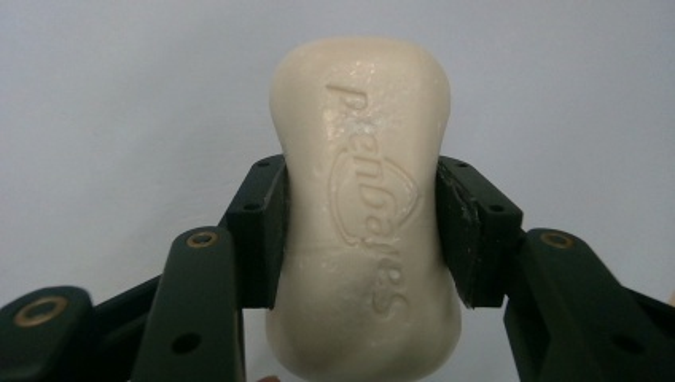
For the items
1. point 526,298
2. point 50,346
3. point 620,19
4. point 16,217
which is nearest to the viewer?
point 50,346

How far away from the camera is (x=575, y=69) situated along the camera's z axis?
181 millimetres

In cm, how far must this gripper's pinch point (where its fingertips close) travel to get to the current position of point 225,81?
9.7

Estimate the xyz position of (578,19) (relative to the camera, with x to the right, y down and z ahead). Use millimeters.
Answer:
(132, -94, 188)

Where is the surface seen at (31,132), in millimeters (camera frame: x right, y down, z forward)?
(-139, -27, 156)

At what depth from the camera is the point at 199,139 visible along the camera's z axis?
160 mm

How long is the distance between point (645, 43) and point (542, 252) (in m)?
0.199

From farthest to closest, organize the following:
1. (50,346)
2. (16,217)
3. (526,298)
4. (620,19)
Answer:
(620,19) > (16,217) > (526,298) > (50,346)

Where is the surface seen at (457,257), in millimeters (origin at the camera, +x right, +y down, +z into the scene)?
(29, 16, 82)

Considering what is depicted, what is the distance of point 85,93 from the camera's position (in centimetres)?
16.2

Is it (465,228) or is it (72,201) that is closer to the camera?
(465,228)

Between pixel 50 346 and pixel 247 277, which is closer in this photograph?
pixel 50 346

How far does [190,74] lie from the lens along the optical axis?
0.167 meters

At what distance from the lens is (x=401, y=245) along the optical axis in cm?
7.9

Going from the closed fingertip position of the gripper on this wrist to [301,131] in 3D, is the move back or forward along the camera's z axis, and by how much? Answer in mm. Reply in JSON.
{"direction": "back", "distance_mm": 27}

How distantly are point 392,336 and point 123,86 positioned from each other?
16.5 cm

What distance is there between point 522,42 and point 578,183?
80 mm

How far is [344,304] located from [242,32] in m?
0.151

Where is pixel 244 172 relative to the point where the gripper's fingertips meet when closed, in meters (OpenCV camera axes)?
(-0.047, -0.004, 0.050)

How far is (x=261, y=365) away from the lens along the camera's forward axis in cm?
13.9

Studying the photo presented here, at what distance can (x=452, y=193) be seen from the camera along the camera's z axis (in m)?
0.085

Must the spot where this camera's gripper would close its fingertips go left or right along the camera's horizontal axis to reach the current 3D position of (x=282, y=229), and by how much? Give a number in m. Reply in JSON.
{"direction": "left", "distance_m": 0.019}

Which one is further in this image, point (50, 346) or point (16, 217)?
point (16, 217)

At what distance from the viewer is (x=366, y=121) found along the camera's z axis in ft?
0.259

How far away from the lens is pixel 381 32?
0.584 ft

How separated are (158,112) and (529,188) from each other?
179 mm

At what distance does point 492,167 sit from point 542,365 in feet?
0.388
